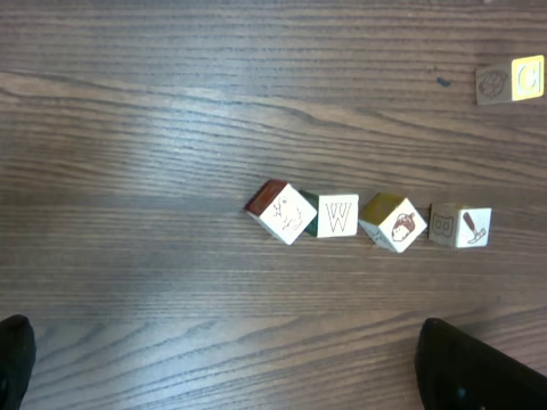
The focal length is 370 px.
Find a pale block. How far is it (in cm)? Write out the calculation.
Location: (460, 221)
Edges: (457, 247), (462, 204)
Size in pixels = √((462 - 457)² + (247 - 204)²) = 43 px
Actual size ≈ 3.3 cm
Distance from the camera = focal length · actual size / size in pixels = 370 · 3.3 / 43 = 28.4 cm
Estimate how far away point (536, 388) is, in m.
0.06
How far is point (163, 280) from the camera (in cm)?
26.1
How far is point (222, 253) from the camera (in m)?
0.27
